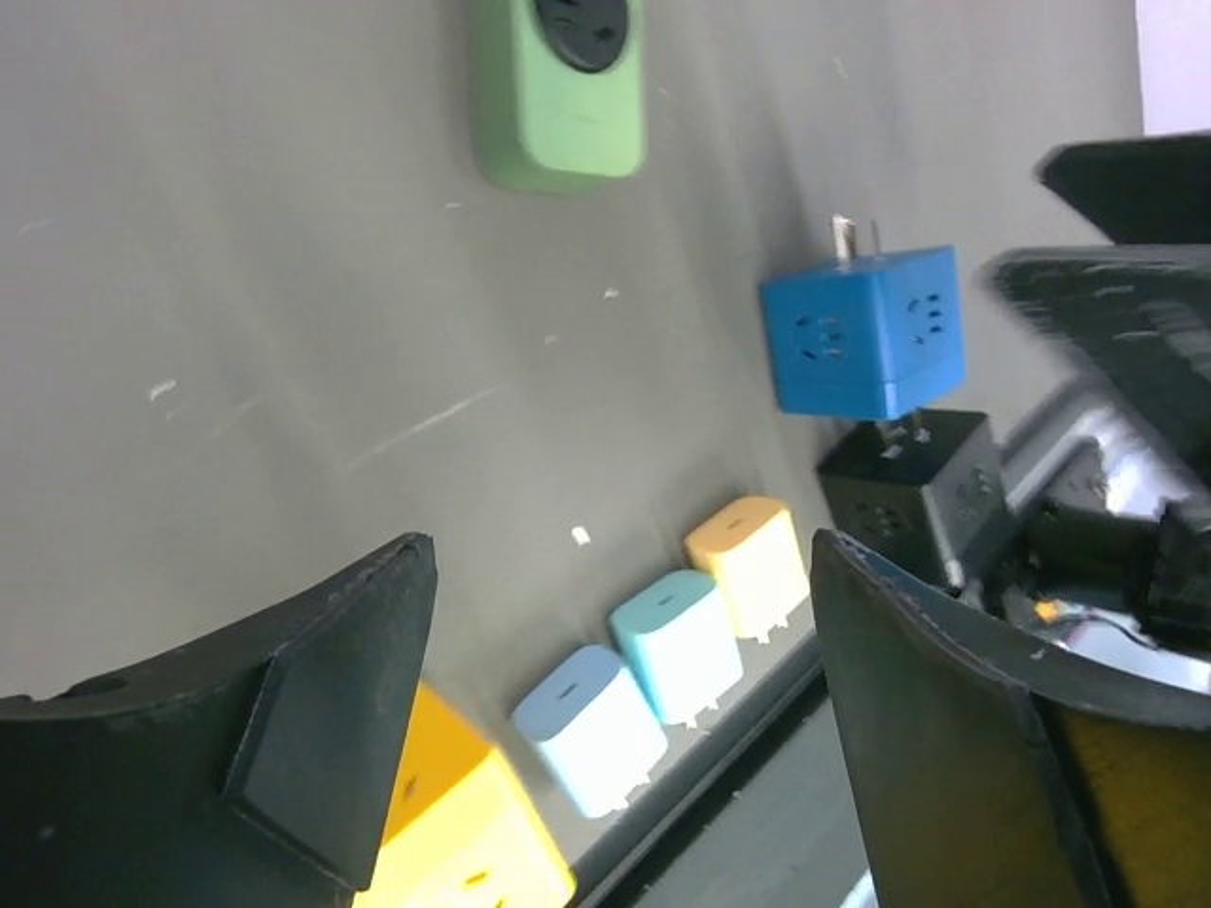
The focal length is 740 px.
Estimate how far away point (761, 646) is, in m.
0.344
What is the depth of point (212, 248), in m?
0.195
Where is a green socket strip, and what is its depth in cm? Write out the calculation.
Position in the image: (557, 89)
Edges: (474, 97), (643, 94)
Apparent size = √((643 − 474)² + (97 − 94)²) = 169 px
Actual size ≈ 5.4 cm
Distance from the camera = focal length × actual size ÷ apparent size = 740 × 5.4 ÷ 169 = 23.6 cm
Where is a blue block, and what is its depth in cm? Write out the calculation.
Position in the image: (863, 331)
Edges: (771, 349), (963, 328)
Apparent size = √((963 − 771)² + (349 − 328)²) = 193 px
Actual size ≈ 7.9 cm
Distance from the camera = focal length × actual size ÷ apparent size = 740 × 7.9 ÷ 193 = 30.3 cm
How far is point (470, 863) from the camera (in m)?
0.192
